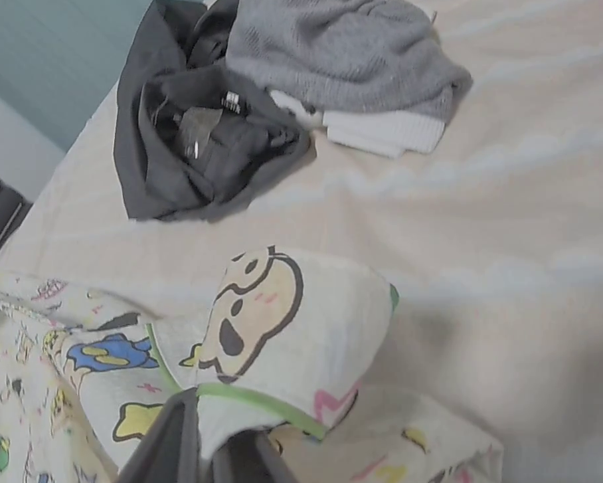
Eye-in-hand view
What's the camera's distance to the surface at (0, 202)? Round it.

155 cm

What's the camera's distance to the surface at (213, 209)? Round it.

27 cm

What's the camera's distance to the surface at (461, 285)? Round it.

16 cm

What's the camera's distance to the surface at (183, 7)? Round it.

36 cm

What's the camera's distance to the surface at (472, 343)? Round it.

14 cm

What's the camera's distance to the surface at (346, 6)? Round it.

26 cm

